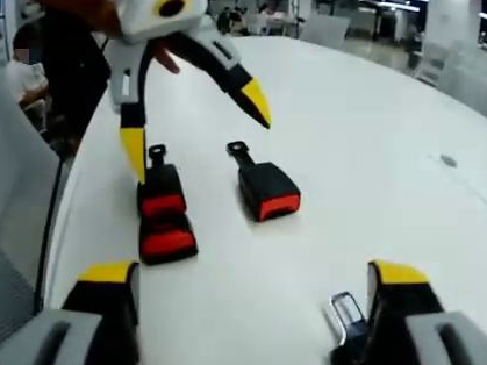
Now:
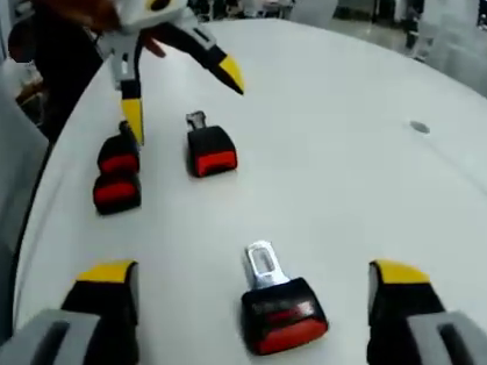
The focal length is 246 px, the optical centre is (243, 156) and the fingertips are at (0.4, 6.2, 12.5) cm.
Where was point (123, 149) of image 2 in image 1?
[166, 185]
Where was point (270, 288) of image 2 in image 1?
[352, 339]
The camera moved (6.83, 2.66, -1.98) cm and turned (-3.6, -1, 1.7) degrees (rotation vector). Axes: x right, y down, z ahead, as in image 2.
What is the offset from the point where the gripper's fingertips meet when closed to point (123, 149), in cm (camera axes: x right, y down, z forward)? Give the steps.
Match in image 1: (166, 185)
Lens distortion: too large to triangulate
Estimated depth ≈ 26.6 cm
Right of the camera ≈ -14.2 cm
Down from the camera ≈ -0.8 cm
From the fingertips = (right, down, depth) - fingertips = (-14.2, -0.8, 26.6) - (0.4, 6.2, 12.5) = (-14.6, -7.0, 14.1) cm
Between the fingers? no
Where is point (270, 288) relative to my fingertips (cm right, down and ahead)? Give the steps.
Match in image 1: (352, 339)
Lens distortion: too large to triangulate
Estimated depth ≈ 14.4 cm
Right of the camera ≈ 1.8 cm
Down from the camera ≈ 8.7 cm
From the fingertips = (right, down, depth) - fingertips = (1.8, 8.7, 14.4) - (0.4, 6.2, 12.5) = (1.4, 2.5, 1.9) cm
Between the fingers? no
